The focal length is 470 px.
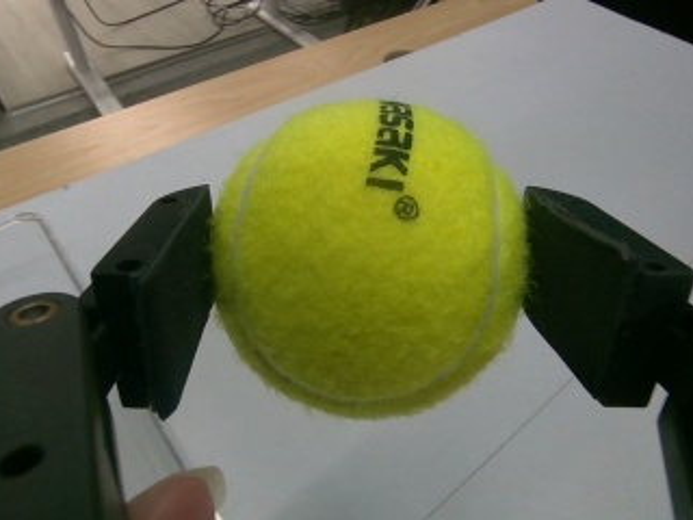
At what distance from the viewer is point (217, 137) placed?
366mm

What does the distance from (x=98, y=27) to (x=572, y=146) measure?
2.09 m

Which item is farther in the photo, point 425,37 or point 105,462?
point 425,37

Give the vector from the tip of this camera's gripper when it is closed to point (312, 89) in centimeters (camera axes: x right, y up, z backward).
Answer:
(-3.5, 16.0, -34.7)

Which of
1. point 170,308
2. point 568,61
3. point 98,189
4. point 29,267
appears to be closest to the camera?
point 170,308

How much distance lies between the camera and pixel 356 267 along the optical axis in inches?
3.41

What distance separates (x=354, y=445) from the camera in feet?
0.72

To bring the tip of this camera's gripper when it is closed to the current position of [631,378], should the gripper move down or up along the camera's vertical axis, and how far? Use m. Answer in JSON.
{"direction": "down", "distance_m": 0.025}

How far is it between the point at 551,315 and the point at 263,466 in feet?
0.52

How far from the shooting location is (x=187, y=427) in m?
0.22

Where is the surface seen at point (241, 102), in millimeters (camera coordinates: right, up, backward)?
(-98, 146, -434)

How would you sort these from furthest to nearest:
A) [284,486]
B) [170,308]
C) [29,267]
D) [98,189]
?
[98,189], [29,267], [284,486], [170,308]

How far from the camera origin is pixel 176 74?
168.4cm

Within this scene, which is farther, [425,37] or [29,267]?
[425,37]

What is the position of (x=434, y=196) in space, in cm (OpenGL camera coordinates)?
(1.6, 1.2, -8.9)

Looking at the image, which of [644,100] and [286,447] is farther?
[644,100]

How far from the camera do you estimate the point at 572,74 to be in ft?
1.49

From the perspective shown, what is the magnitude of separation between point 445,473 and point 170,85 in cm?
172.9

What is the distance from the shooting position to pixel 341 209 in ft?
0.29

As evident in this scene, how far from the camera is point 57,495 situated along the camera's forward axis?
0.152 ft

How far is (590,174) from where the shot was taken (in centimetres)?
35.8

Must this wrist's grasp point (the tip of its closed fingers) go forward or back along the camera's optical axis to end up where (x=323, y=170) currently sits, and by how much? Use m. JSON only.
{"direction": "back", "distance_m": 0.019}

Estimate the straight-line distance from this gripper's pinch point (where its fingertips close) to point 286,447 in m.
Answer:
0.14

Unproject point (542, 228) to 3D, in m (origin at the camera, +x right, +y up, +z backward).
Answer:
(0.041, 0.007, -0.100)

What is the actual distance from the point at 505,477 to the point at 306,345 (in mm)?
168

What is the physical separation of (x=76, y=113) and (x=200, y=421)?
1619 millimetres

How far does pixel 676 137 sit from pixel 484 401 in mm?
316
